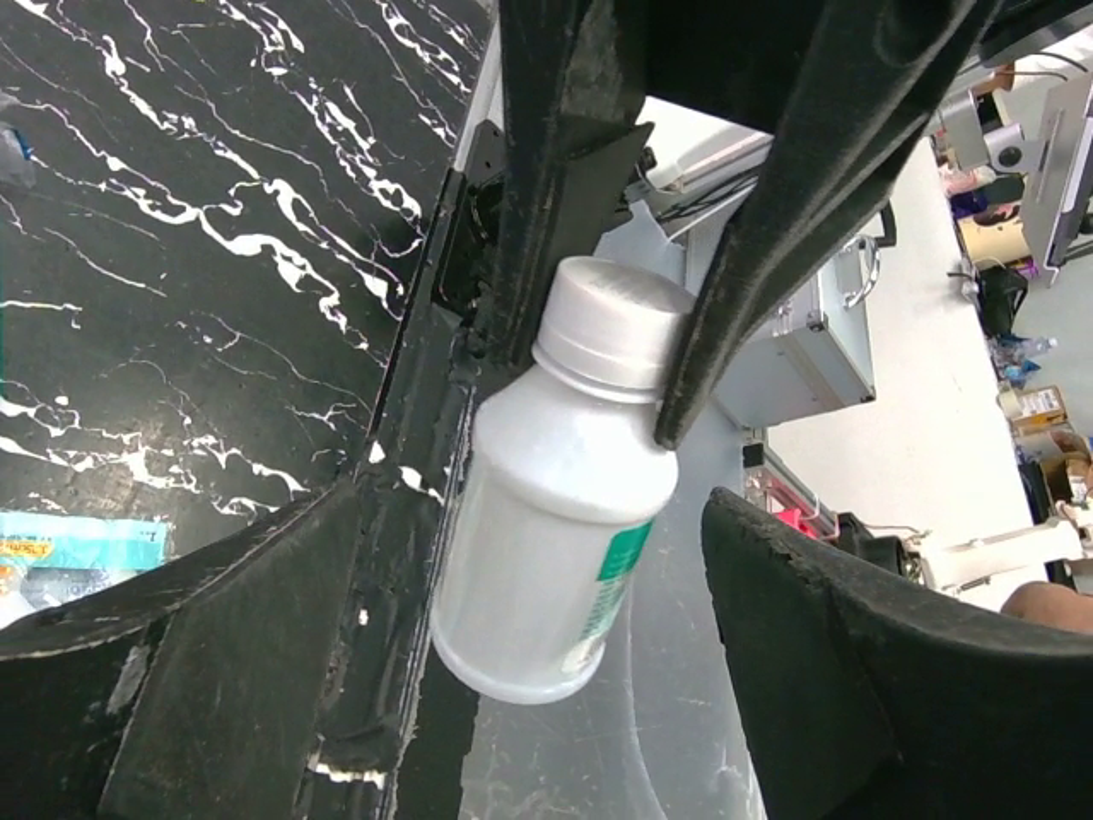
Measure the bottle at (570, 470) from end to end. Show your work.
Real span ≈ 10.0 cm
Opposite edges: (512, 703), (622, 265)
Span in pixels = sqrt((622 - 512)^2 + (703 - 265)^2) = 452 px
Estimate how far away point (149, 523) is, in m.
0.284
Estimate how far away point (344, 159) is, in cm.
43.7
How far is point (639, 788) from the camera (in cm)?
51.5
